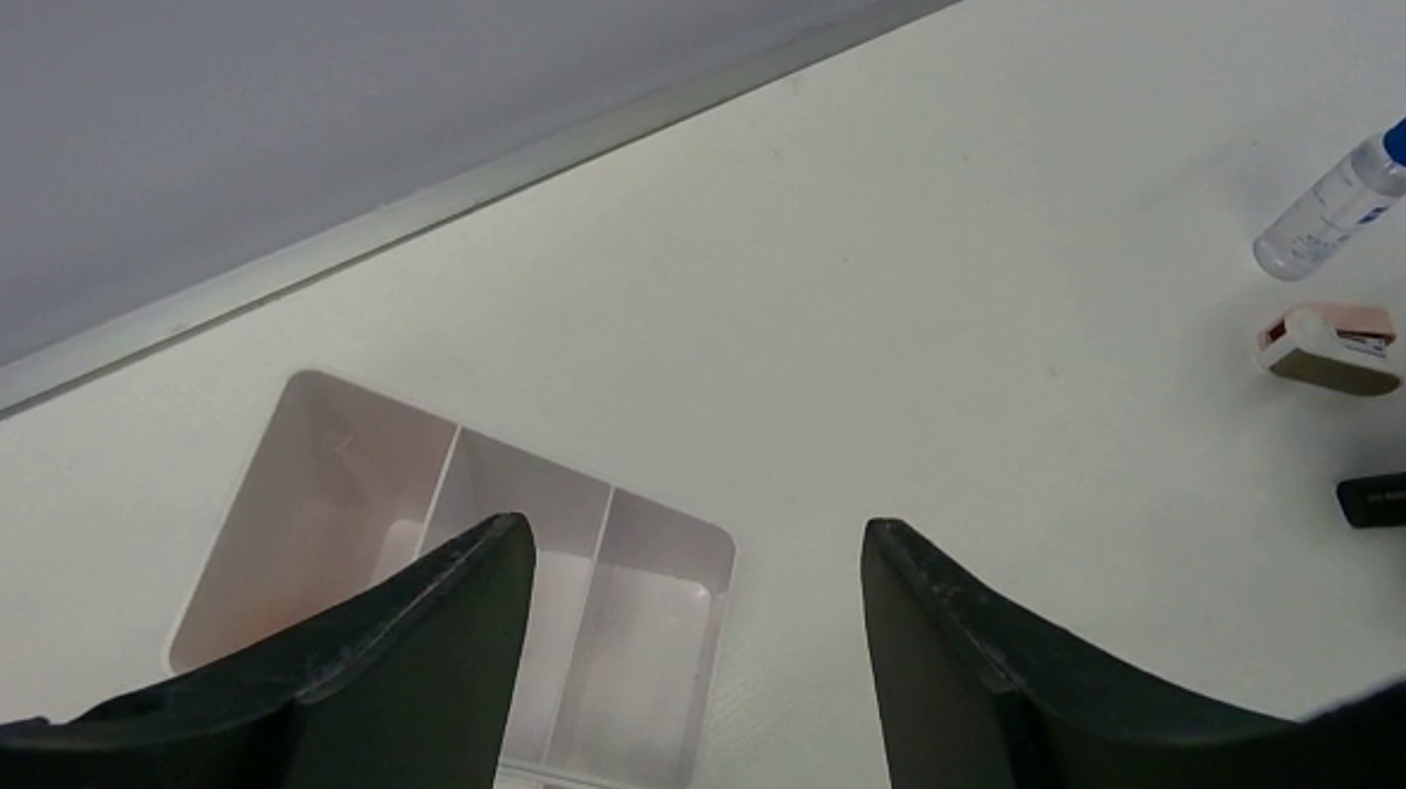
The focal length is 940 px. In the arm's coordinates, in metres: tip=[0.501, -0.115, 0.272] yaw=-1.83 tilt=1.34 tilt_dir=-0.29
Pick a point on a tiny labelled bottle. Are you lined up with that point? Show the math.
Tiny labelled bottle: pixel (1385, 170)
Going straight down, the gripper lands at: (643, 740)
Error right in the image ≈ 0.325 m
Error up in the image ≈ 0.240 m
Image right, in the arm's axes = (cos(yaw), sin(yaw)) = (cos(-1.83), sin(-1.83)) = (-0.256, -0.967)
Image up, in the arm's axes = (-sin(yaw), cos(yaw)) = (0.967, -0.256)
Move = error right × image right + error up × image up = 0.325 × (-0.256, -0.967) + 0.240 × (0.967, -0.256) = (0.149, -0.376) m
New position = tip + move = (0.501, -0.115) + (0.149, -0.376) = (0.650, -0.491) m
Distance to move = √(0.149² + (-0.376)²) = 0.404 m
Lined up (within 0.02 m)? 0.404 ≥ 0.02, so no
